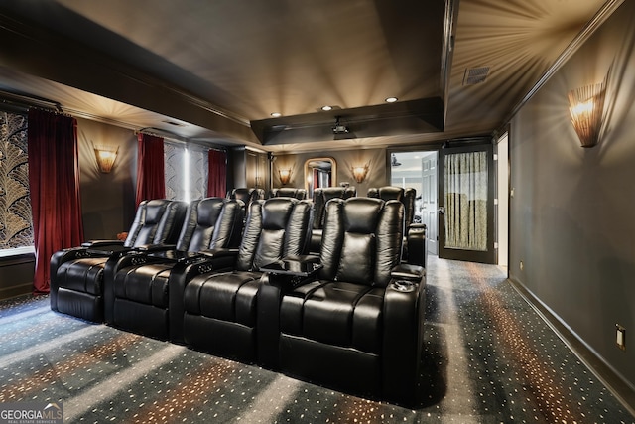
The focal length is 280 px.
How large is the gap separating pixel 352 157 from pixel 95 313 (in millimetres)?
5349

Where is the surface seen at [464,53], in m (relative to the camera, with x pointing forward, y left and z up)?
(2.25, -1.17, 1.26)

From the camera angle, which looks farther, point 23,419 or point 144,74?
point 144,74

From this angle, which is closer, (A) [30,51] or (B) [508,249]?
(A) [30,51]

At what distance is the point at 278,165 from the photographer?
7281 millimetres

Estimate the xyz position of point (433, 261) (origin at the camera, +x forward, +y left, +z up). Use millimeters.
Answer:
(5418, -2208, -948)

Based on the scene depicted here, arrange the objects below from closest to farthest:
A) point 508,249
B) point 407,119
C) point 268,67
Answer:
1. point 268,67
2. point 508,249
3. point 407,119

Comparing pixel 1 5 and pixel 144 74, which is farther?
pixel 144 74

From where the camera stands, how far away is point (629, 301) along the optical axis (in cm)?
161

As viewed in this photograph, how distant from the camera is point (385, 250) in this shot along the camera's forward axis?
7.29ft

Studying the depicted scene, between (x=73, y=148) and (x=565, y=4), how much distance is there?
5.12 metres

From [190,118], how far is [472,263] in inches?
214

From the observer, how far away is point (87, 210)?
13.1ft

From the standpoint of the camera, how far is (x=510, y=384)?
1765 mm

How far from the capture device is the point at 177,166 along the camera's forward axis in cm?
543

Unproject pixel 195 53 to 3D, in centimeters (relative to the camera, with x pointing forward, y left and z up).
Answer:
(301, 129, 168)

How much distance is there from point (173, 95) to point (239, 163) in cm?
236

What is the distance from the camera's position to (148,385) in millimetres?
1768

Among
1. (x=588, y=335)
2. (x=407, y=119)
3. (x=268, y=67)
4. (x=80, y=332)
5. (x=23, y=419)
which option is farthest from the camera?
(x=407, y=119)

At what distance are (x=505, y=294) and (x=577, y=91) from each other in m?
2.41

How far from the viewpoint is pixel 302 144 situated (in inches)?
245

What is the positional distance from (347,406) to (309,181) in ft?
20.4

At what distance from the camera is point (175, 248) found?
2.97 m
